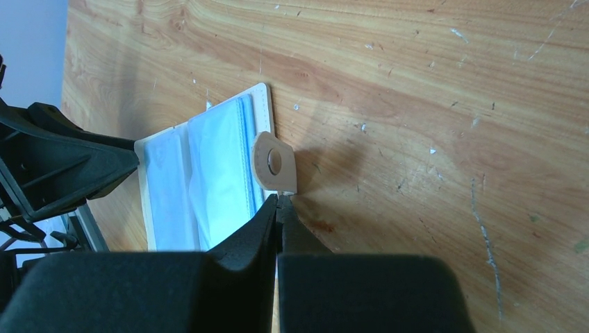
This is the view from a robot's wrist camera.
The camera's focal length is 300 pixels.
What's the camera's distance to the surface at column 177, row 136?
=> ~21.9 centimetres.
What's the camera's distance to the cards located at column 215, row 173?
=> ~18.7 centimetres.
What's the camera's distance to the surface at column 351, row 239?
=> ~12.9 centimetres.
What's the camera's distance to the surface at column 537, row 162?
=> ~8.6 centimetres.
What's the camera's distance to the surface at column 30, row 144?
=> ~22.6 centimetres.
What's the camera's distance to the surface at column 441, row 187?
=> ~10.4 centimetres.
